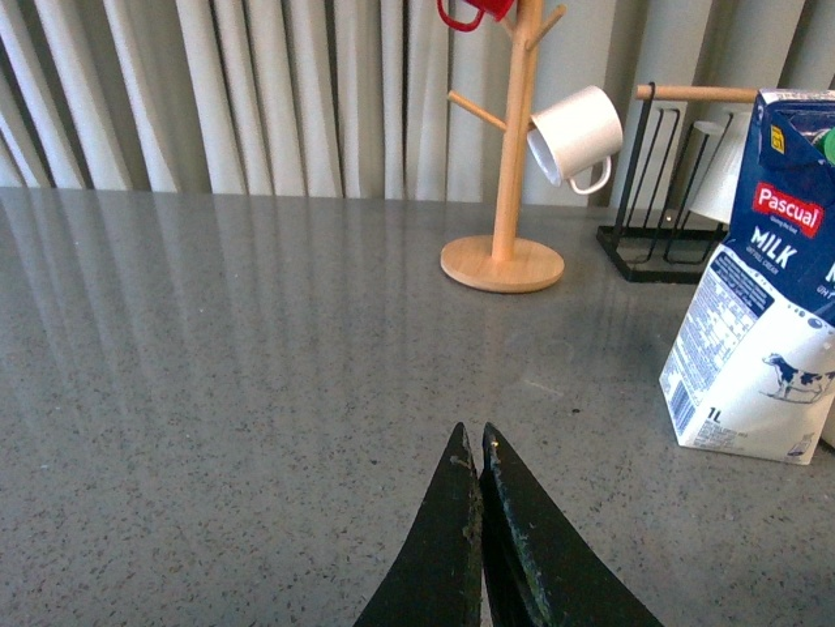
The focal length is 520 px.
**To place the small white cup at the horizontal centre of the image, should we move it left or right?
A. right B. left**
B. left

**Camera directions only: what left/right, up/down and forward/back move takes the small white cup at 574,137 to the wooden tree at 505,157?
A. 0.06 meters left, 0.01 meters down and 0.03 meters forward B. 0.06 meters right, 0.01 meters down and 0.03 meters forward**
A. 0.06 meters left, 0.01 meters down and 0.03 meters forward

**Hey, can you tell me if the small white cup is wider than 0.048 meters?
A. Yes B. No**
A. Yes

